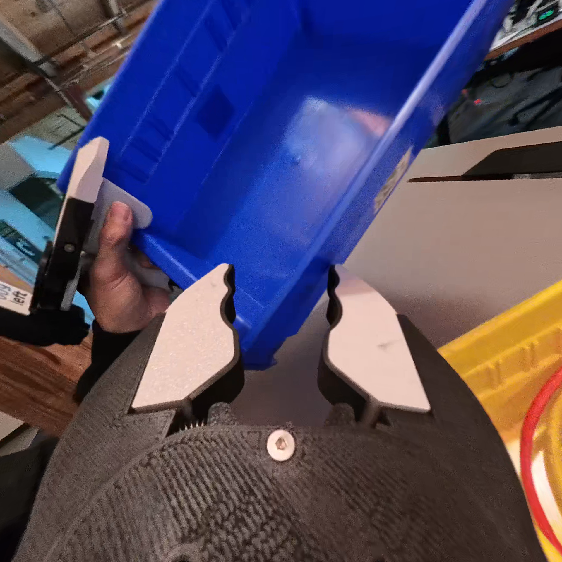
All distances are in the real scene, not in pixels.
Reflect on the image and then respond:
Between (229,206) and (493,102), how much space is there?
3717mm

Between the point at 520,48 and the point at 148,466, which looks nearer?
the point at 148,466

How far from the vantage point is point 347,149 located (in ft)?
0.669

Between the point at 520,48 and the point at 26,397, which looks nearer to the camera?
the point at 26,397

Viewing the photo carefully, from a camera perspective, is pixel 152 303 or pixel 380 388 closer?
pixel 380 388

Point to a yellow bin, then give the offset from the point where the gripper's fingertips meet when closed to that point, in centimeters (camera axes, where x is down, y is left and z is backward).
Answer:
(498, 359), offset (5.3, -12.5, 0.9)

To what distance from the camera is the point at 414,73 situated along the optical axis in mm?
190

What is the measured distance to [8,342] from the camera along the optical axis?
49.4 cm

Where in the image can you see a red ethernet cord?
[527,470]

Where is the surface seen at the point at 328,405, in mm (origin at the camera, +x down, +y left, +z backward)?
(134, -51, -254)

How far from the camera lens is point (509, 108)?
2.252 meters

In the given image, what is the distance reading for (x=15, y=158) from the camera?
149.04 inches

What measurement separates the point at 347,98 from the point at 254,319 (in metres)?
0.211

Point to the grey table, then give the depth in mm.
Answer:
[456, 243], 340 mm

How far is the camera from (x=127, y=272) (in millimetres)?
212

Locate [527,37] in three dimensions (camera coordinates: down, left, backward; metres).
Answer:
(-1.108, -1.120, -1.073)

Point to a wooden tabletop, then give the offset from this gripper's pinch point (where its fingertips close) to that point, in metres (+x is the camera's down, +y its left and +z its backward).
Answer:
[33,371], offset (0.211, 0.556, -0.385)

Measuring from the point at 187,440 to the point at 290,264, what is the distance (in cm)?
16.5

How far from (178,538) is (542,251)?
0.392 metres

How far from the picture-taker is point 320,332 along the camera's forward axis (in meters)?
0.339

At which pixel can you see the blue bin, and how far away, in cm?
(258, 137), 24.3 cm

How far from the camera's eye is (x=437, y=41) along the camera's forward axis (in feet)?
0.589
